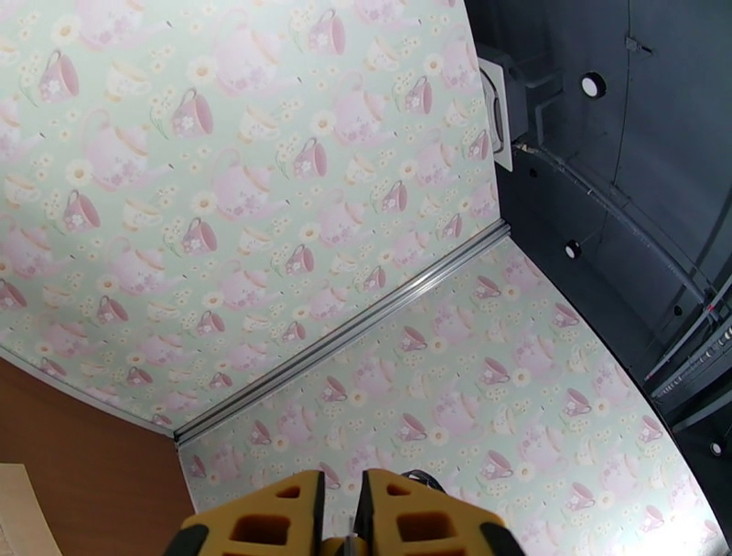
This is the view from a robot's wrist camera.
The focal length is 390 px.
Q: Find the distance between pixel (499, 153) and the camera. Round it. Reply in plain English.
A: Looking through the camera, pixel (499, 153) is about 283 cm away.
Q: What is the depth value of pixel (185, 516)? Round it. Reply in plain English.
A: Relative to the camera, pixel (185, 516) sits at a depth of 63 cm.
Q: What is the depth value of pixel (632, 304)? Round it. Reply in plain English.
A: Seen from the camera, pixel (632, 304) lies at a depth of 294 cm.
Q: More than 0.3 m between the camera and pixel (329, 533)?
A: yep
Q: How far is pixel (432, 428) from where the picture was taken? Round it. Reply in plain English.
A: Measured from the camera, pixel (432, 428) is 71 cm away.
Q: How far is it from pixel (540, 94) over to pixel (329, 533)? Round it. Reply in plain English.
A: Straight-line distance, pixel (540, 94) to pixel (329, 533): 304 cm.
